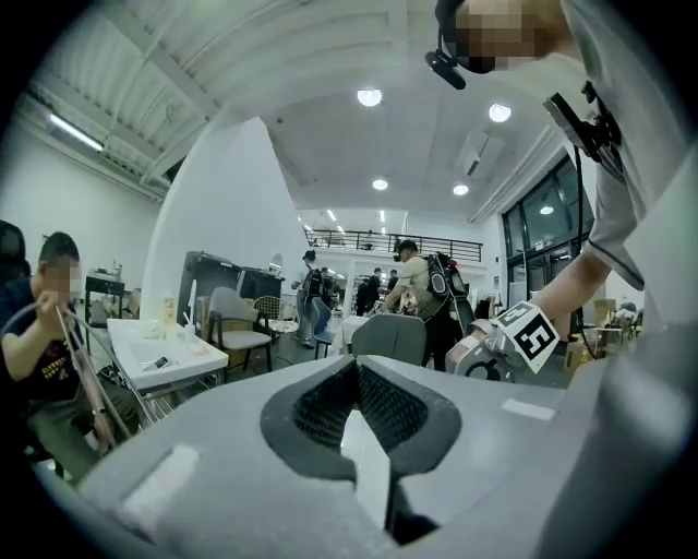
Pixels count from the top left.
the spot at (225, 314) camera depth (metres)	1.13
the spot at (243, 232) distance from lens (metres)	2.21
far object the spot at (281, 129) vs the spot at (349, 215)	spot at (349, 215)
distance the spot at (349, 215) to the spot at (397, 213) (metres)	2.23
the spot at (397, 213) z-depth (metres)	7.00
